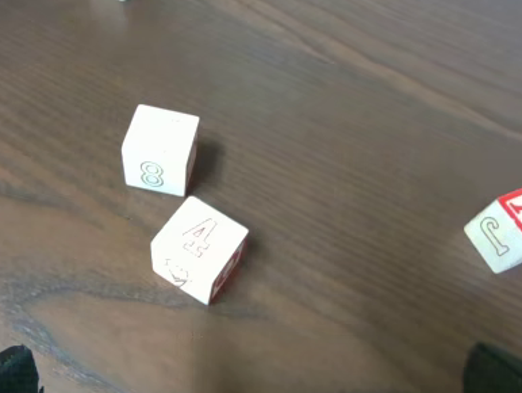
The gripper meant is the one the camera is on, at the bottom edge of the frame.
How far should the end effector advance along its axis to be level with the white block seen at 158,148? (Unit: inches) The forward distance from the fingertips along the gripper's axis to the white block seen at 158,148 is 5 in.
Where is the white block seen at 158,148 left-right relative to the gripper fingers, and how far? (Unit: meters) Relative to the jaws, the side-to-side position of the white block seen at 158,148 is 0.04 m to the left.
